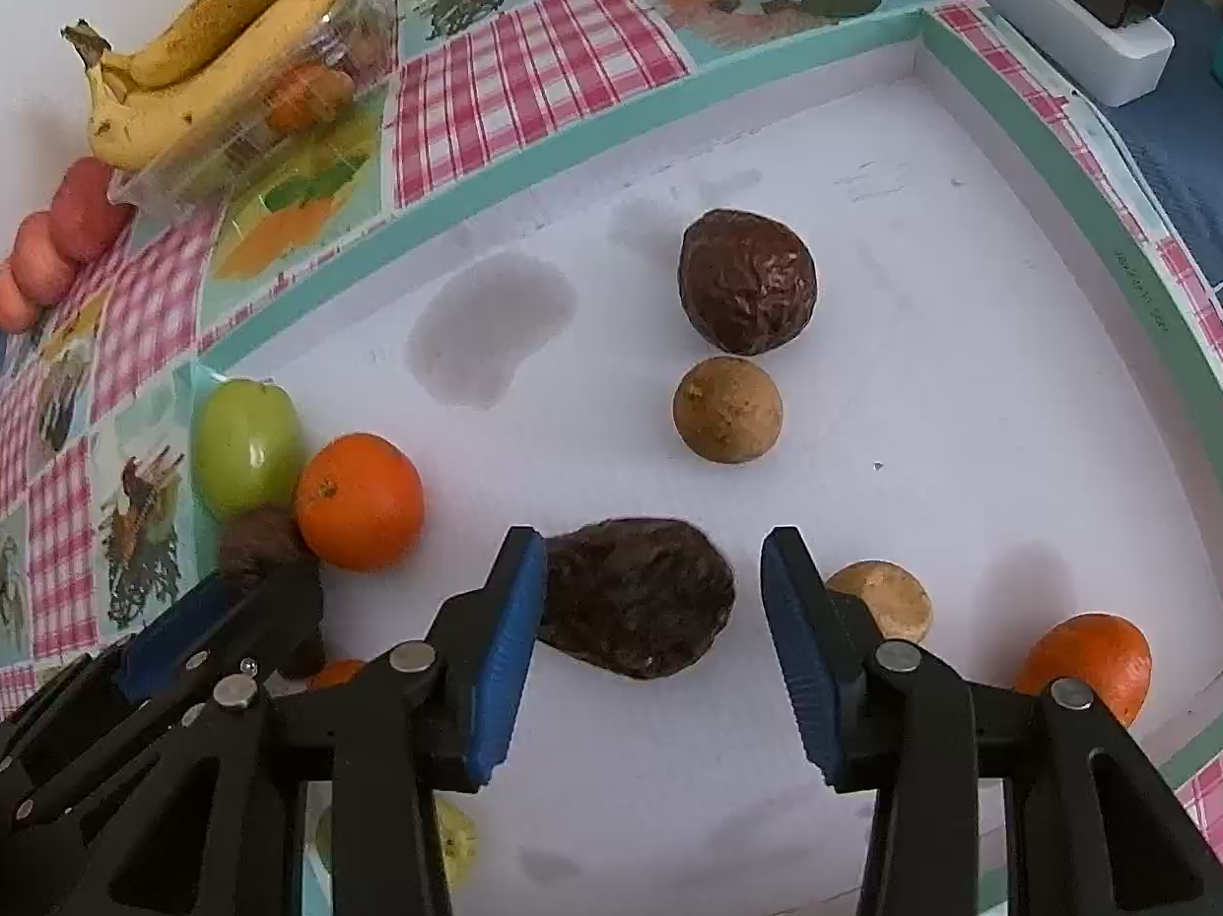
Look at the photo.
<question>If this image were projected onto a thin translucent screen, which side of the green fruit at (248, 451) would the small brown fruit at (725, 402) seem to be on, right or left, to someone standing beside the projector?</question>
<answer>right</answer>
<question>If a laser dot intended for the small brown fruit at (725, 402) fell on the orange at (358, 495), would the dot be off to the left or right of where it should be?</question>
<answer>left</answer>
